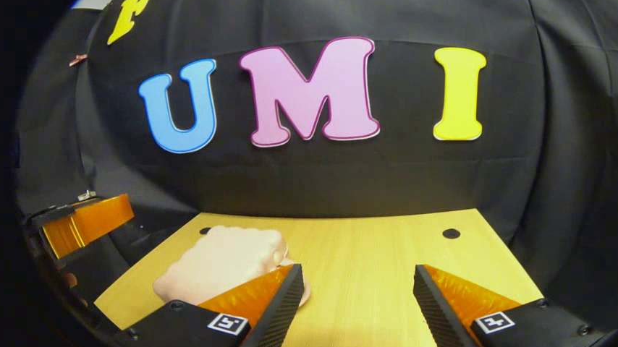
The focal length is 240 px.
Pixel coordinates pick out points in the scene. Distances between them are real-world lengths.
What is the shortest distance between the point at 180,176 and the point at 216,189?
0.161 meters

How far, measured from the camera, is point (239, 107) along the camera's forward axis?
62.6 centimetres

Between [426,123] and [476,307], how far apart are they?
600 millimetres

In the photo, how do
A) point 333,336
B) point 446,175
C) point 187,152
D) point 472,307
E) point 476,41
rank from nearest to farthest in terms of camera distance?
1. point 472,307
2. point 333,336
3. point 476,41
4. point 446,175
5. point 187,152

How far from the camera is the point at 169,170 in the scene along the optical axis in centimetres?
77.9

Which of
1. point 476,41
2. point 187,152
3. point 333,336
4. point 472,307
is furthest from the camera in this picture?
point 187,152

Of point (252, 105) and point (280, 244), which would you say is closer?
point (280, 244)

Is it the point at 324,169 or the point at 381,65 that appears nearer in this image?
the point at 381,65

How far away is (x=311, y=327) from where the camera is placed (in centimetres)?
38.3

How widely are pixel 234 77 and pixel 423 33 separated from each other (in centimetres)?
53.9

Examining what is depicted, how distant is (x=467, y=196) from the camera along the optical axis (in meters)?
0.650

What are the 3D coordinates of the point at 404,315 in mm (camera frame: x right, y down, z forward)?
(179, 338, 364)

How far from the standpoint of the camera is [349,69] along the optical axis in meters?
0.534

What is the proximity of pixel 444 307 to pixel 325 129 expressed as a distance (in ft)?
1.902

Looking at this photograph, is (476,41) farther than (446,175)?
No

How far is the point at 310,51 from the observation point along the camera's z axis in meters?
0.530

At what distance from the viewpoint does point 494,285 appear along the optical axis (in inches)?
13.75

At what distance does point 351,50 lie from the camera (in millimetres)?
511

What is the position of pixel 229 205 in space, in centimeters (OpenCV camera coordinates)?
(-30.7, 13.7, 84.0)

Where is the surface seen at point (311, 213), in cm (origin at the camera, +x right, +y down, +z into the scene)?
(0.6, 15.5, 78.4)

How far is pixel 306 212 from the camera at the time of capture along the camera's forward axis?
785mm

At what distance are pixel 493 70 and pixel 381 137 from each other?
0.430 meters

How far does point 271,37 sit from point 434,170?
2.134 feet
